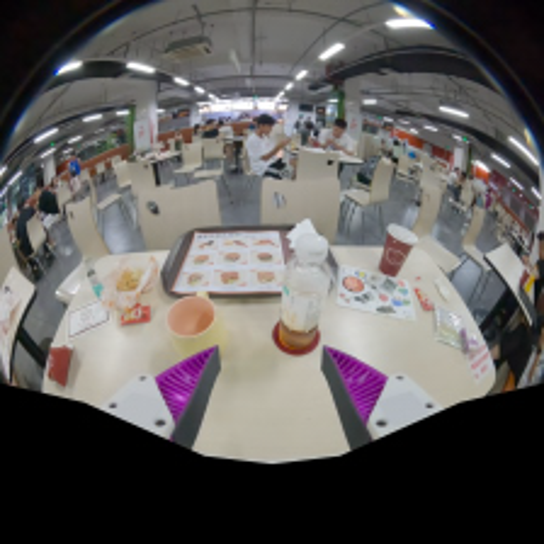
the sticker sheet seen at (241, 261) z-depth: 0.556 m
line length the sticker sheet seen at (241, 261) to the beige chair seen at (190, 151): 3.436 m
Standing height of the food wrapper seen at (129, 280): 0.062 m
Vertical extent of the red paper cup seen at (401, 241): 0.126 m
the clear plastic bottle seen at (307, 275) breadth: 0.060 m
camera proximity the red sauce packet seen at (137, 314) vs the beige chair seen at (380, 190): the red sauce packet
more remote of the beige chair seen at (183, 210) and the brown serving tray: the beige chair
